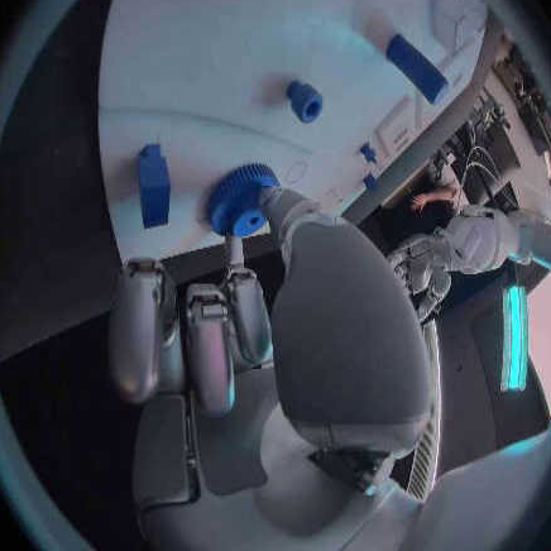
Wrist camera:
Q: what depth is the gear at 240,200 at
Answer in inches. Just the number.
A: 4.9
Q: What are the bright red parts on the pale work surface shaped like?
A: The parts are blue, not red.
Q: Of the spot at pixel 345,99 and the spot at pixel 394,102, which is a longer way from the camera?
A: spot at pixel 394,102
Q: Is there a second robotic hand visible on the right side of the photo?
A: Yes, another robotic hand can be seen on the right.
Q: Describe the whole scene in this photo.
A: A grey robotic hand reaches toward a pale work surface and touches one of several blue parts lying on it. Another robotic hand is visible to the right, near a glowing teal light. Part of a person and some cables can be seen in the background.
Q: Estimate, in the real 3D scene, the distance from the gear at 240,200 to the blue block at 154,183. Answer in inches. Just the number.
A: 3.0
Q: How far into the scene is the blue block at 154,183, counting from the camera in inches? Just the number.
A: 2.2
